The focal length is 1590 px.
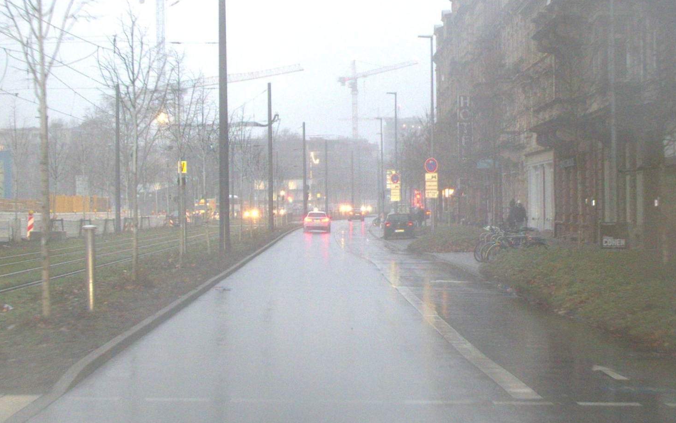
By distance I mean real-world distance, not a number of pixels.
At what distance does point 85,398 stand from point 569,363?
7513 millimetres

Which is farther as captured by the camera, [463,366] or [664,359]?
[463,366]

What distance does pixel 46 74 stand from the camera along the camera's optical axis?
65.5 ft

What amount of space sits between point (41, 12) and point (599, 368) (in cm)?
809

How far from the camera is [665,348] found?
62.0 feet

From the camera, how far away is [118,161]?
178 ft

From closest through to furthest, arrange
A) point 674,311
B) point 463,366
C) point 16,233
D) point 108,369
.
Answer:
point 108,369 → point 674,311 → point 463,366 → point 16,233

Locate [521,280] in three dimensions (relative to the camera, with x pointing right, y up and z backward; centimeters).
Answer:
(402, -151, -3479)

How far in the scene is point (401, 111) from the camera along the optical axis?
65.0m

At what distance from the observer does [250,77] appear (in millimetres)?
54611

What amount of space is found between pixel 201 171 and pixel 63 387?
41.0 m

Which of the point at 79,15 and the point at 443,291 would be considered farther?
the point at 443,291

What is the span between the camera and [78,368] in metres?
14.6

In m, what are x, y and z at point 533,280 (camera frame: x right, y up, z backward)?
(3.97, -1.40, -32.30)

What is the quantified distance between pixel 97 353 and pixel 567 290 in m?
13.5

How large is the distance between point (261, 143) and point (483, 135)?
13.1 m

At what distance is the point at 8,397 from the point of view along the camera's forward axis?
42.3 feet

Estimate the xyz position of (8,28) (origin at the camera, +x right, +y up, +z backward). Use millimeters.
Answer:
(-4043, 2226, -19542)

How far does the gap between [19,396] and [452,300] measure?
2063 inches

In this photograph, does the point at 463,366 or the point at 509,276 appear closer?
the point at 509,276

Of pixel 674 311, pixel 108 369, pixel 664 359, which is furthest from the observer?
pixel 674 311

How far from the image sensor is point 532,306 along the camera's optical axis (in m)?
31.7

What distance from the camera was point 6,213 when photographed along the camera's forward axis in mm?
76488
